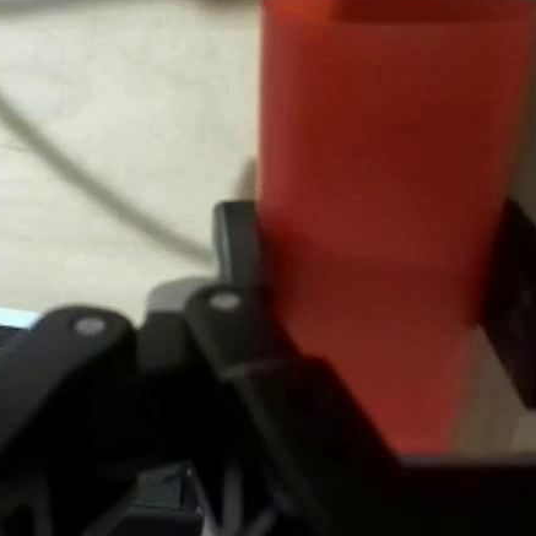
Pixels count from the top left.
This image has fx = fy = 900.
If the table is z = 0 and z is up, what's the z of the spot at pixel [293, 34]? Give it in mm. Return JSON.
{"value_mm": 90}
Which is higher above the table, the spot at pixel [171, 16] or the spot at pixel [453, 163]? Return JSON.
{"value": "spot at pixel [453, 163]"}
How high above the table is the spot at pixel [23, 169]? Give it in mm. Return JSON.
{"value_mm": 0}
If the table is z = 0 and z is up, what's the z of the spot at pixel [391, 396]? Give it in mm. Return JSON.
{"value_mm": 95}
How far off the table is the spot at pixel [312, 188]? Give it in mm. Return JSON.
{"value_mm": 92}
